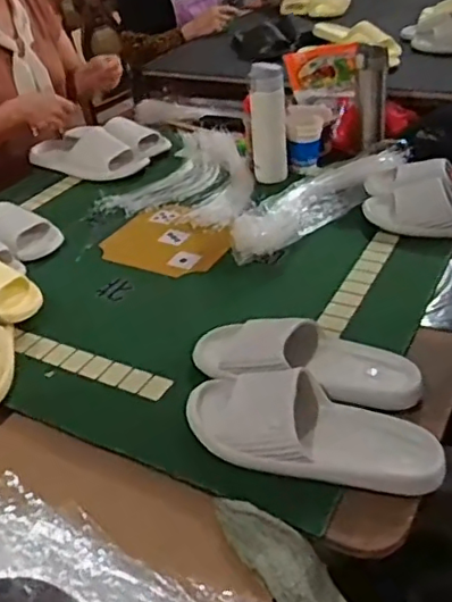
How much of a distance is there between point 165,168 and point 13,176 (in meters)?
0.36

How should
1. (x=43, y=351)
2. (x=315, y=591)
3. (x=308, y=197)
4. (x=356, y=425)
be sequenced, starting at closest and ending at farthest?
(x=315, y=591) < (x=356, y=425) < (x=43, y=351) < (x=308, y=197)

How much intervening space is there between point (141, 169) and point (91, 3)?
47.66 inches

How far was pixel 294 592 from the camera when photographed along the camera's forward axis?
0.62 metres

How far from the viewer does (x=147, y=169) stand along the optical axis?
1.38 metres

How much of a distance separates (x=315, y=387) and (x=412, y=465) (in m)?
0.13

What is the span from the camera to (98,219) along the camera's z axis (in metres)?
1.21

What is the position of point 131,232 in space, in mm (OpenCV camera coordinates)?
(-169, -124, 1160)

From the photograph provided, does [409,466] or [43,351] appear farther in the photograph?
[43,351]

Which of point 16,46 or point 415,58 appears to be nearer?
point 16,46

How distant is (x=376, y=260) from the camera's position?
1.03m

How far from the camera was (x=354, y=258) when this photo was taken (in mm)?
1040

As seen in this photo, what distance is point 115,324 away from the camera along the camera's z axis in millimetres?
960

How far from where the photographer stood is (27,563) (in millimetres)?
622

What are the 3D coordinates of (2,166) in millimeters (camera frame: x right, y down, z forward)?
(-502, -303, 1445)

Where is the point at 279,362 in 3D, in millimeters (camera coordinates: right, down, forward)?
(60, 67, 760)

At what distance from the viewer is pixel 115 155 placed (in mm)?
1373

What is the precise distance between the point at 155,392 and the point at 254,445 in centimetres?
17.0

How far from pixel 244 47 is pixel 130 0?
23.48 inches

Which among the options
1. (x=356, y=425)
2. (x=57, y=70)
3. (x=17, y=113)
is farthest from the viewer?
(x=57, y=70)

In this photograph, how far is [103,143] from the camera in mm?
1391

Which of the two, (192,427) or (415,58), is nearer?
(192,427)

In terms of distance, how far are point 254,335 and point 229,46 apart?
4.116 ft
